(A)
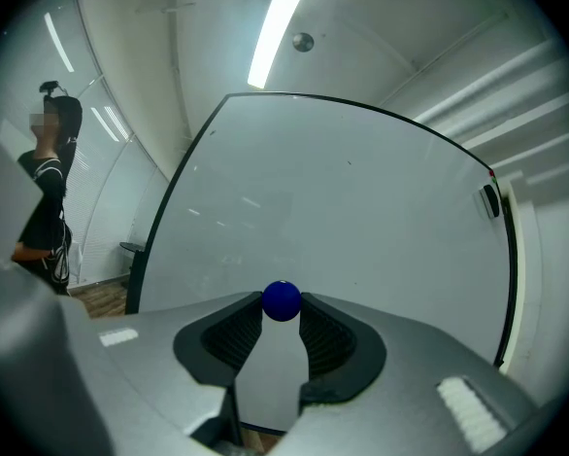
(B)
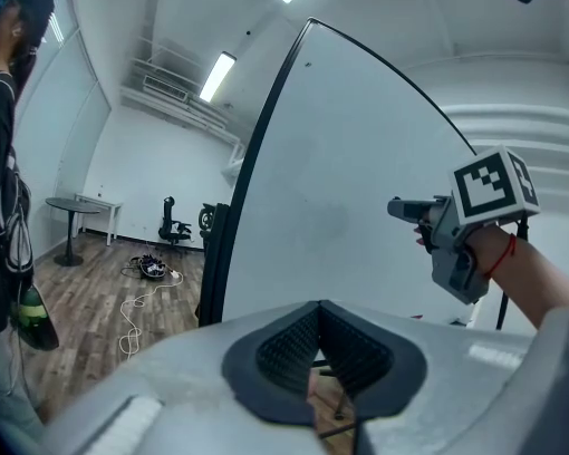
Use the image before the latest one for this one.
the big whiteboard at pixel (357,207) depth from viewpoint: 27.1 centimetres
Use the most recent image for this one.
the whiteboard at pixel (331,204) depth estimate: 31.9 centimetres
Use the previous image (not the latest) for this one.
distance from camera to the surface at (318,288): 24.1 centimetres
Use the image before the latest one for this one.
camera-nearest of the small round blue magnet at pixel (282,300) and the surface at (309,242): the small round blue magnet at pixel (282,300)
